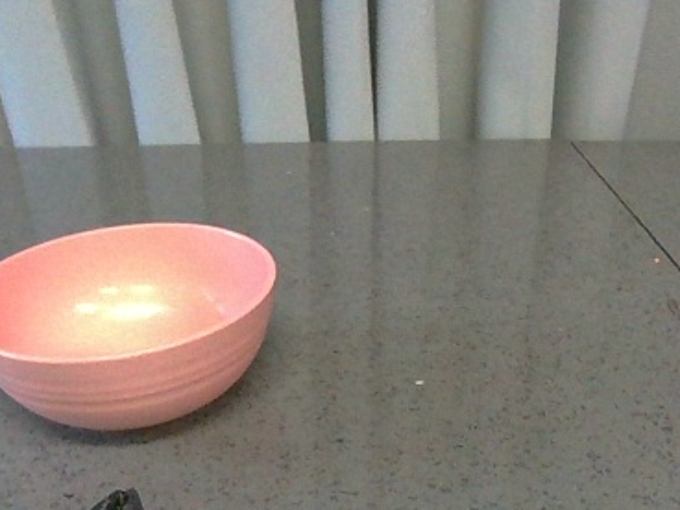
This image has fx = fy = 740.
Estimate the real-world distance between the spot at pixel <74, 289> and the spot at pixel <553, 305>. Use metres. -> 0.258 m.
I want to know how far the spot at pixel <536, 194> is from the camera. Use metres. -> 0.582 m.
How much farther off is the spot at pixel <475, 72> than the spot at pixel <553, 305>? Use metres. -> 0.325 m.
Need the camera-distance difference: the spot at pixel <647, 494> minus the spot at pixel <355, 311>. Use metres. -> -0.143 m.
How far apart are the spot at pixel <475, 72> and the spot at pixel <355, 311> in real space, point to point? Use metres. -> 0.404 m.
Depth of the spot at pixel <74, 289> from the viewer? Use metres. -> 0.378 m.
